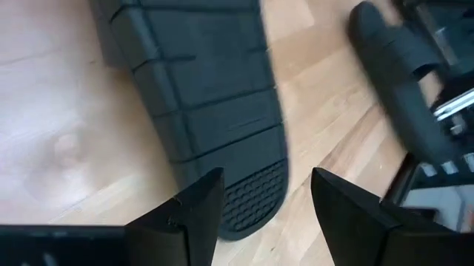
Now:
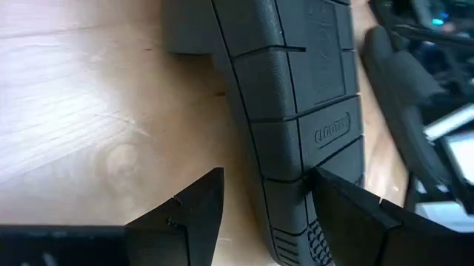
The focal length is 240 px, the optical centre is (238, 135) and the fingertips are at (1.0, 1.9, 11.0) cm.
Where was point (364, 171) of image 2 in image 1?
[289, 154]
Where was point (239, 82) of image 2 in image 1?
[140, 88]
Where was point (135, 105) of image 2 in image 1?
[78, 104]
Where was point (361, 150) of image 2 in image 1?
[280, 135]
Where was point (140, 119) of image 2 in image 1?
[82, 115]
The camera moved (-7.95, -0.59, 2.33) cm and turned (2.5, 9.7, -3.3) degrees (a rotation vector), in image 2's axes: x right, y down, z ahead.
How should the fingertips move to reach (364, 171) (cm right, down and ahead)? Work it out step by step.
In image 1: (289, 154)
Lens distortion: small
With the camera's turn undone = (289, 154) rotated by (-2.5, -9.7, 3.3) degrees = (246, 166)
Parallax in x = 246 - 364 = -118 px
Pixels from centre = 246 - 238 = 8 px
Depth = (focal length · move right - pixels from centre · move ahead) / parallax = (240 · (-7.95) - 8 · 2.33) / (-118) = (-1908 - 18.64) / (-118) = -1926.64 / (-118) = 16.3 cm
Right of the camera = (x - centre x) · depth / focal length = (364 - 238) · 16.3 / 240 = 8.6 cm
Down from the camera = (y - centre y) · depth / focal length = (171 - 135) · 16.3 / 240 = 2.4 cm
From the fingertips = (right, down, depth) - fingertips = (8.6, 2.4, 16.3) - (1.0, 1.9, 11.0) = (7.6, 0.5, 5.3) cm
Between the fingers? no
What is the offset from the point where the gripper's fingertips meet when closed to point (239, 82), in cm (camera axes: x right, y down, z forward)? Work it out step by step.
In image 1: (140, 88)
Lens distortion: small
With the camera's turn undone = (140, 88) rotated by (-2.5, -9.7, 3.3) degrees = (93, 88)
Parallax in x = 93 - 239 = -146 px
Pixels from centre = 93 - 238 = -145 px
Depth = (focal length · move right - pixels from centre · move ahead) / parallax = (240 · (-7.95) - (-145) · 2.33) / (-146) = (-1908 - (-337.85)) / (-146) = -1570.15 / (-146) = 10.8 cm
Right of the camera = (x - centre x) · depth / focal length = (239 - 238) · 10.8 / 240 = 0.0 cm
Down from the camera = (y - centre y) · depth / focal length = (82 - 135) · 10.8 / 240 = -2.4 cm
From the fingertips = (right, down, depth) - fingertips = (0.0, -2.4, 10.8) - (1.0, 1.9, 11.0) = (-1.0, -4.3, -0.2) cm
Between the fingers? no
